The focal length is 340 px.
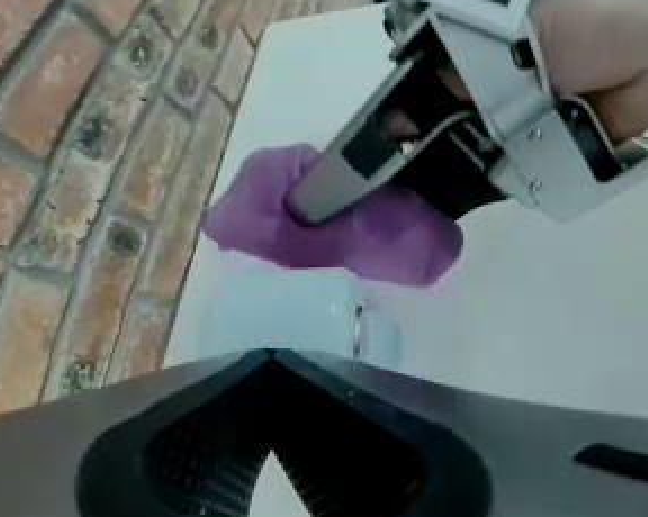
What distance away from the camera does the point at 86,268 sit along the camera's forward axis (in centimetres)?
23.0

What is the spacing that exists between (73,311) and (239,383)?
21.1cm

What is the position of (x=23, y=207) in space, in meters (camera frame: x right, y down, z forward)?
(-0.199, -0.026, 0.174)

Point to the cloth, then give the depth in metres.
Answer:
(329, 225), 0.191 metres

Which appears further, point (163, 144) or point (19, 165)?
point (163, 144)

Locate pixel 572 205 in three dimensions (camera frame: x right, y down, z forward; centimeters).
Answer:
(11.1, -1.9, 13.7)

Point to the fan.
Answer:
[322, 333]

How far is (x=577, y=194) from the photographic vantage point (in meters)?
0.134

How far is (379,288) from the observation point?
0.309 meters

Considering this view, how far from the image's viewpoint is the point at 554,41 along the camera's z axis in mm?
106

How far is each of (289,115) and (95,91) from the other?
0.724ft

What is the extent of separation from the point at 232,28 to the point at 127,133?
229 millimetres

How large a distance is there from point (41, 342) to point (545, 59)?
0.336 meters

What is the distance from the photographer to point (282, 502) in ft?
0.909

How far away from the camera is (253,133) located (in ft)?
1.242

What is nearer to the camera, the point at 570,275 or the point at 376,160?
the point at 376,160

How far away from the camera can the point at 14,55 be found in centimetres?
14.0

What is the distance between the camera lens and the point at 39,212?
0.185m

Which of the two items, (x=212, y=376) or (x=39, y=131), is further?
(x=39, y=131)
